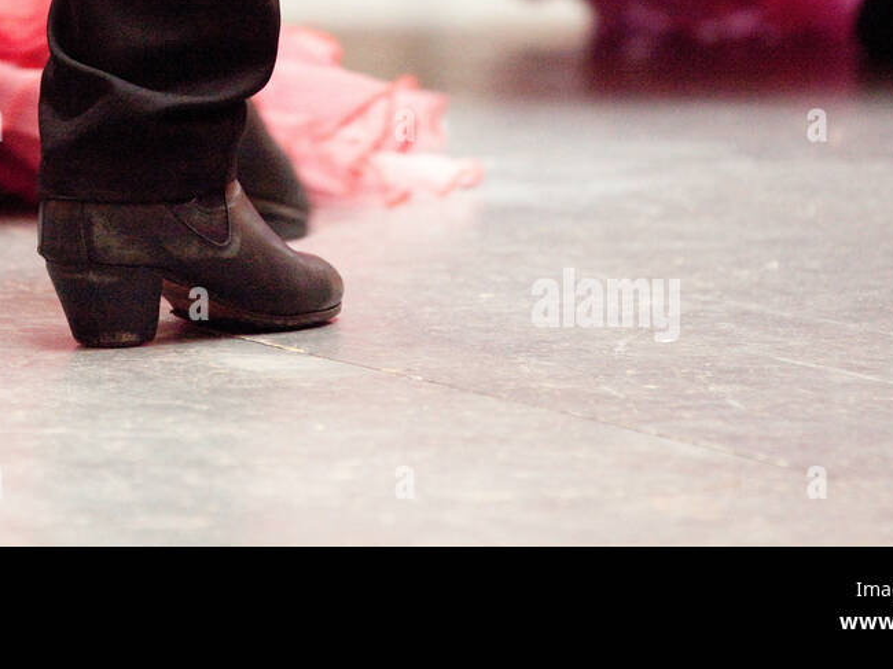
Q1. I want to know how far the shoe heel @ (x=110, y=304) is from the camera.
A1. around 242 centimeters

Q2. In three-dimensional space, how far apart are the black leather dance shoe @ (x=180, y=267) and the shoe heel @ (x=110, y=304)?
A2. around 6 centimeters

Q3. How far into the scene is the black leather dance shoe @ (x=180, y=267), counting from the camera?
A3. around 243 centimeters

Q4. How far is the surface at (x=113, y=7) away from the surface at (x=69, y=89)?
A4. around 8 centimeters

Q5. Tell me if the surface at (x=74, y=17) is beyond 350 centimeters from the camera.
A5. no

Q6. From the camera, how far is the surface at (x=210, y=285)?
A6. around 245 centimeters

Q7. what is distance of the surface at (x=113, y=7) to the camera
A7. around 237 centimeters

